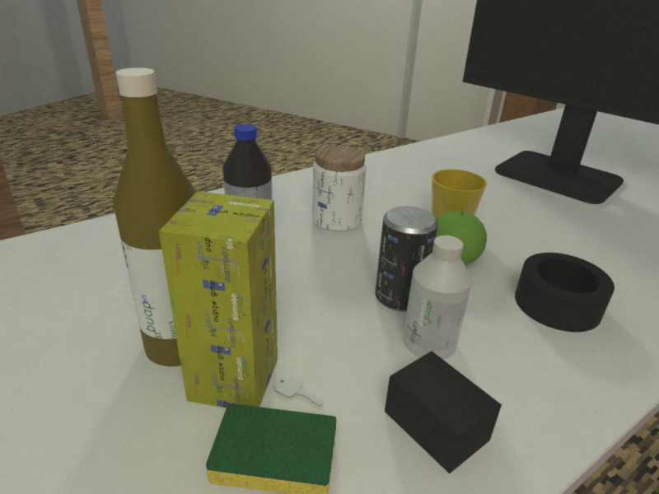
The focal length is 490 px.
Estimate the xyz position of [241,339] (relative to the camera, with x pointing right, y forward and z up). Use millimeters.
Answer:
(-78, 437, -82)

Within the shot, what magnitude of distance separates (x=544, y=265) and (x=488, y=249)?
0.380 feet

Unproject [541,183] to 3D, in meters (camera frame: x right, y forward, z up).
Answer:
(0.419, 0.974, 0.126)

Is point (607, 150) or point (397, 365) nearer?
point (397, 365)

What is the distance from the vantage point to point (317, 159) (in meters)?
0.756

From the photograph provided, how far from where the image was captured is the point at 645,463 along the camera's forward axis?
1.303m

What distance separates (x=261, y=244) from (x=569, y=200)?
731mm

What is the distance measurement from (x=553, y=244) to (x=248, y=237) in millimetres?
584

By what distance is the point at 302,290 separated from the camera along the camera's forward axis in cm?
66.2

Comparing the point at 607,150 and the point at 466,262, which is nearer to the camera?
the point at 466,262

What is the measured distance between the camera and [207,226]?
0.399 meters

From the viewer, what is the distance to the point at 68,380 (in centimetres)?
51.3

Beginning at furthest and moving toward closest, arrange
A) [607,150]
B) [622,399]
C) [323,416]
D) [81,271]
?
[607,150] > [81,271] > [622,399] > [323,416]

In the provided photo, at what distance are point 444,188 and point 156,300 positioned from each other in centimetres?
45.3

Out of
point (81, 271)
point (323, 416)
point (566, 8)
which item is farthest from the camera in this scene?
point (566, 8)

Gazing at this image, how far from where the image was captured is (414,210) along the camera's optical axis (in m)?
0.607

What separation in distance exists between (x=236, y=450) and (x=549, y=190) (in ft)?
2.623

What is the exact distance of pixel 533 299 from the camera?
620mm

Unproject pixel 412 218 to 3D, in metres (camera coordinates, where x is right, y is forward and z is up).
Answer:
(0.099, 0.589, 0.034)

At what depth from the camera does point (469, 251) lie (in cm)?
68.5

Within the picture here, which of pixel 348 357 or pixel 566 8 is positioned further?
pixel 566 8

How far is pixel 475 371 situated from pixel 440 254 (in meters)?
0.144

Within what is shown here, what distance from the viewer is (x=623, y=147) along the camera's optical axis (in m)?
1.203
